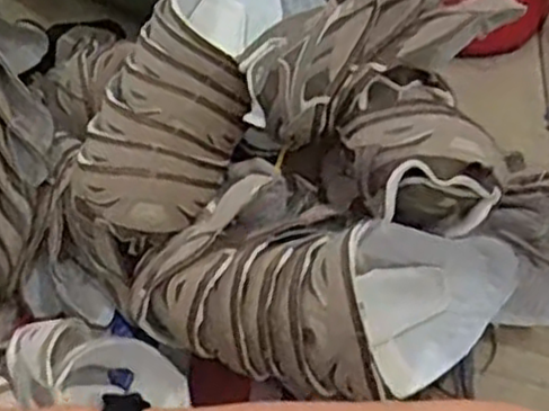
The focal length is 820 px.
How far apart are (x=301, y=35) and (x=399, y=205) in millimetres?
199

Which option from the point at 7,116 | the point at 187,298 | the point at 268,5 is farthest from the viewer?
the point at 268,5

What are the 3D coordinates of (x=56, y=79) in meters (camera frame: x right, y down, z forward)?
(-0.299, -0.175, 1.098)

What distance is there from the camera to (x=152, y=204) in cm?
87.8

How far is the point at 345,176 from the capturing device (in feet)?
3.063

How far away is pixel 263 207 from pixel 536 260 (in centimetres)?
36.5

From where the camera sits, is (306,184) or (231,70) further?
(306,184)

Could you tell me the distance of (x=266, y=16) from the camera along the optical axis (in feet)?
3.352

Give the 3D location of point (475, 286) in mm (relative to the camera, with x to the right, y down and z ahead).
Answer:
(206, 84, 902)

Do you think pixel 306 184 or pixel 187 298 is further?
pixel 306 184

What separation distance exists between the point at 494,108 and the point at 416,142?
2.183 ft

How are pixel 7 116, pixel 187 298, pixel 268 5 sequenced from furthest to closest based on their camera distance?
pixel 268 5 > pixel 7 116 > pixel 187 298

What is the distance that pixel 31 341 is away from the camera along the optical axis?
828mm

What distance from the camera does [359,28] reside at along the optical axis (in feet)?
2.635

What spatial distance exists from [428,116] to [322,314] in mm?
218

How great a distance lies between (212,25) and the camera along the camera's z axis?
1.006 metres

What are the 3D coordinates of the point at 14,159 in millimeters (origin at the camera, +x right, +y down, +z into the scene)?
(-306, -54, 932)

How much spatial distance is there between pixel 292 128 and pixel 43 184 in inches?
12.67

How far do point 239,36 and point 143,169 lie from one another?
23.4 centimetres

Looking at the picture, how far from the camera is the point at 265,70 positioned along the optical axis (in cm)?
85.0

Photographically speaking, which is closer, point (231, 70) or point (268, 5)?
point (231, 70)

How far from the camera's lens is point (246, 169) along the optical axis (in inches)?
39.15

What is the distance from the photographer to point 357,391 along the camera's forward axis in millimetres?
843
